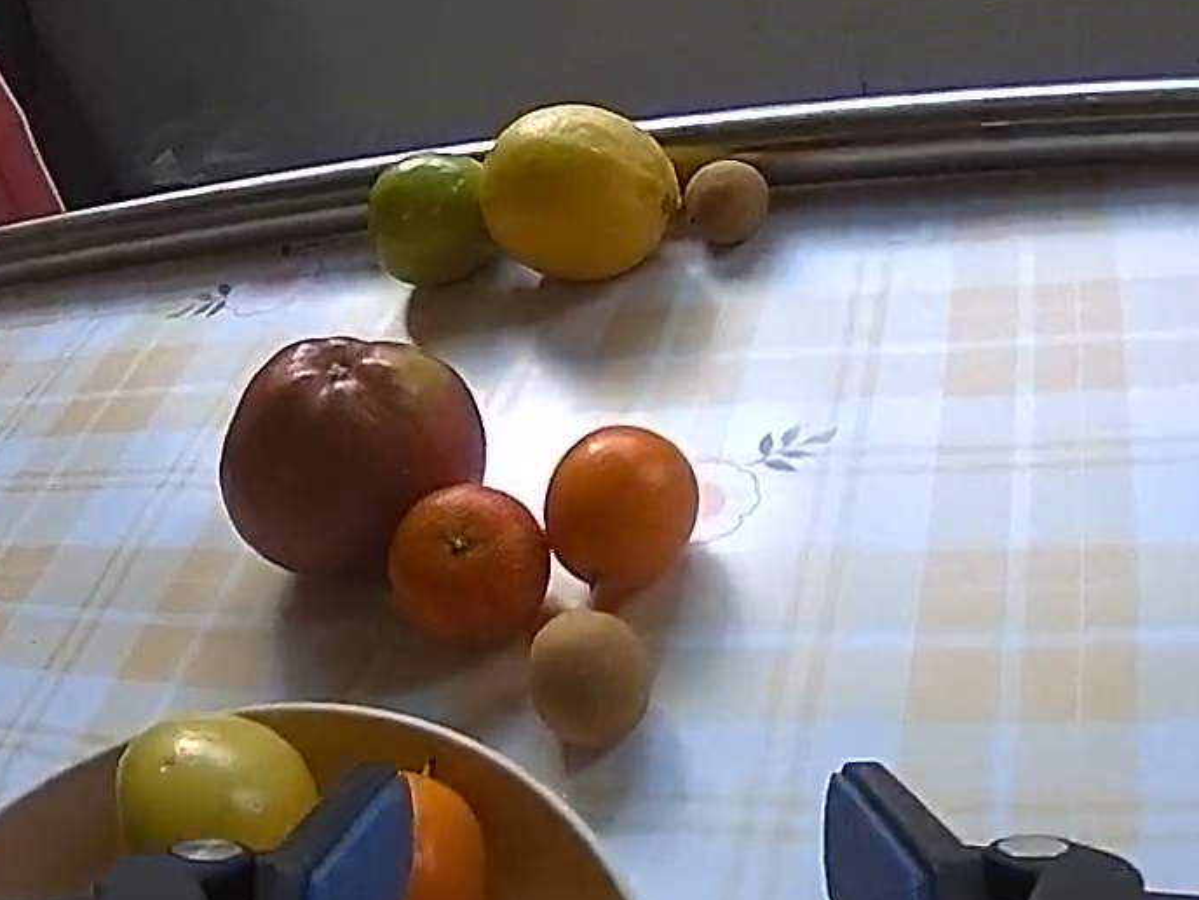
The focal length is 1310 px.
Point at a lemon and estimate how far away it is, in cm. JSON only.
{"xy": [581, 190], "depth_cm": 39.4}
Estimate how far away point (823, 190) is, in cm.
42.7
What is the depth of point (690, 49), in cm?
148.8
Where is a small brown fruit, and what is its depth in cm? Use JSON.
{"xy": [589, 675], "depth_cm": 27.1}
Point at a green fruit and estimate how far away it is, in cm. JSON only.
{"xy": [429, 217], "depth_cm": 42.6}
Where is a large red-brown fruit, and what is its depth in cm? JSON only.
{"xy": [351, 452], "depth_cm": 31.1}
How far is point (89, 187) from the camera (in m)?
1.746
